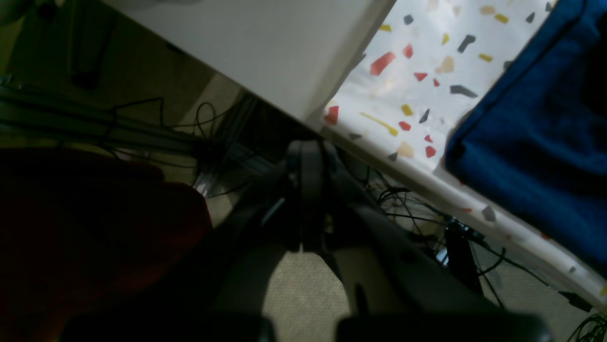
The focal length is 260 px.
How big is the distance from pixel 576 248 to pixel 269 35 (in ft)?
0.866

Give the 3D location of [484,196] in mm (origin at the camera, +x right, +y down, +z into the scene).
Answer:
(117, 15, 169)

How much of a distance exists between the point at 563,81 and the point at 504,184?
8.7cm

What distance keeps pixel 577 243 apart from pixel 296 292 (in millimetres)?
957

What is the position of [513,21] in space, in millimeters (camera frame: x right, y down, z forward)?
(150, -111, 185)

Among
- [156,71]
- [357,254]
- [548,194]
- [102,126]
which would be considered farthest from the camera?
[156,71]

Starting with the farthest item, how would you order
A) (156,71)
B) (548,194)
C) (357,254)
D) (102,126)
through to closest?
(156,71), (102,126), (548,194), (357,254)

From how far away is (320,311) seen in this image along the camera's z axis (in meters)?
0.981

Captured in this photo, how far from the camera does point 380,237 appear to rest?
68mm

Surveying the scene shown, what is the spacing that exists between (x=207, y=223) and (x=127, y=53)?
2.760ft

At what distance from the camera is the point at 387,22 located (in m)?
0.181

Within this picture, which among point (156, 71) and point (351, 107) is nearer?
point (351, 107)

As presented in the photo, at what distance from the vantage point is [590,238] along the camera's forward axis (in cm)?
16.7

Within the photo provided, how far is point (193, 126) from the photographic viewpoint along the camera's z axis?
97.8cm

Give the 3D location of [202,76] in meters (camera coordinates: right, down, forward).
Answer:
(-0.403, -0.371, 0.981)

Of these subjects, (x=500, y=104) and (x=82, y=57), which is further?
(x=82, y=57)

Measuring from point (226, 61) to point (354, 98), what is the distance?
0.109 metres

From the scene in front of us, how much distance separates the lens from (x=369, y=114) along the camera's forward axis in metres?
0.179

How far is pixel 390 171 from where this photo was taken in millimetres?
181

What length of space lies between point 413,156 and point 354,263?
0.114 metres

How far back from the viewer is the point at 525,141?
17.5 centimetres

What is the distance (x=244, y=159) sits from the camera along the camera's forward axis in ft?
3.102

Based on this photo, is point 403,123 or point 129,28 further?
point 129,28
